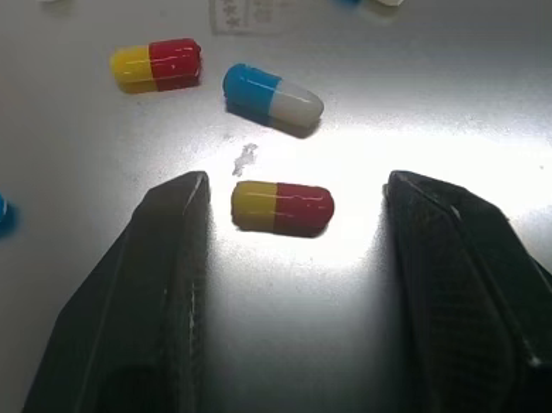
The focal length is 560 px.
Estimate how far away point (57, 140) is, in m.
0.11
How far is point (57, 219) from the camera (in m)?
0.10
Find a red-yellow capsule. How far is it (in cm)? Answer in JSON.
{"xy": [282, 204], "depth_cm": 9.8}
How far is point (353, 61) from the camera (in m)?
0.12
